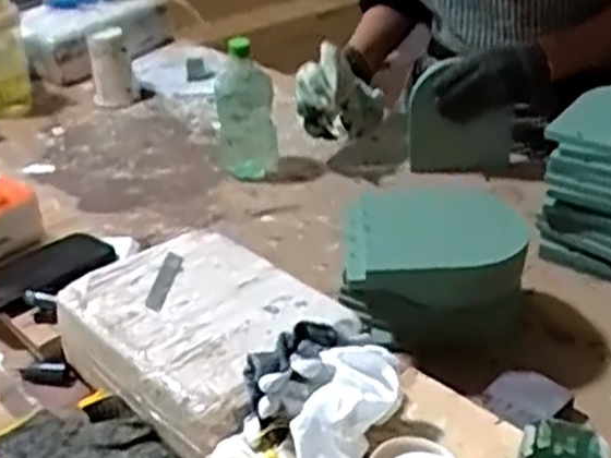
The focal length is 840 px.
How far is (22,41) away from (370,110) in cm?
57.5

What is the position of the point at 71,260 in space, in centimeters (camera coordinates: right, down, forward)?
(-29.1, 3.9, 105.6)

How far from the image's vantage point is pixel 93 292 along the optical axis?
2.804 ft

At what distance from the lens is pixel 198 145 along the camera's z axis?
1.378 metres

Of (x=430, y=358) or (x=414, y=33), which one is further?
(x=414, y=33)

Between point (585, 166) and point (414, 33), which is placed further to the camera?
point (414, 33)

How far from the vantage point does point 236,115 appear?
1197mm

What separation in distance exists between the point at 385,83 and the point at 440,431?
0.783 meters

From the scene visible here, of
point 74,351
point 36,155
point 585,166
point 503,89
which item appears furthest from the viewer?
point 36,155

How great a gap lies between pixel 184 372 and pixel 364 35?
2.428 feet

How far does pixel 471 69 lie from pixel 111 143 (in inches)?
22.33

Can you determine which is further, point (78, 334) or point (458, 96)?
point (458, 96)

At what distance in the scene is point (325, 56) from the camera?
1.197 meters

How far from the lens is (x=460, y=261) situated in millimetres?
843

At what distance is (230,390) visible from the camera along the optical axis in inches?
28.54

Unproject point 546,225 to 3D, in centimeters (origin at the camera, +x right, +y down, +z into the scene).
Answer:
(30.0, -0.5, 104.1)

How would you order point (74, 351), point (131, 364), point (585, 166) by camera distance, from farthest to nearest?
point (585, 166), point (74, 351), point (131, 364)

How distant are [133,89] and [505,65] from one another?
64.9 cm

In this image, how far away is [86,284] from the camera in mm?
862

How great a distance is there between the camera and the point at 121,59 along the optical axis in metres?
1.420

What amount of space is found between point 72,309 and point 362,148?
746 millimetres

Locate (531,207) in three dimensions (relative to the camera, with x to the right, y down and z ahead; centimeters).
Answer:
(30.8, -2.9, 113.9)

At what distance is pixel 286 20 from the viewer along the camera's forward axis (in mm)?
2368
